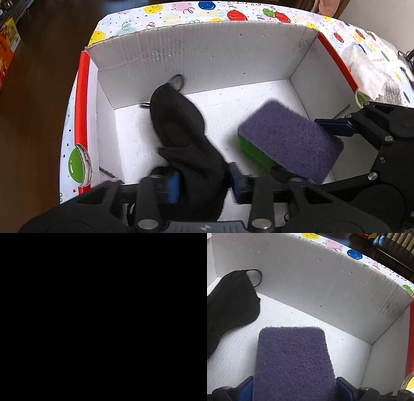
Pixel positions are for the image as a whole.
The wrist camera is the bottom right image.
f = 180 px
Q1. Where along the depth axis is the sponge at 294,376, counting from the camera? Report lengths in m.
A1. 0.131 m

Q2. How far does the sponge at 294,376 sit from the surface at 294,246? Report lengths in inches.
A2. 5.5 in

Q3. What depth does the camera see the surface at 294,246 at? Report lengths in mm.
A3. 191 mm

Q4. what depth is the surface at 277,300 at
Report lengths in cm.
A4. 26.0 cm

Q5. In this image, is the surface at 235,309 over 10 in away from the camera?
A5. no

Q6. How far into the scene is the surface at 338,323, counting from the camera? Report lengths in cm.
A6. 24.7 cm

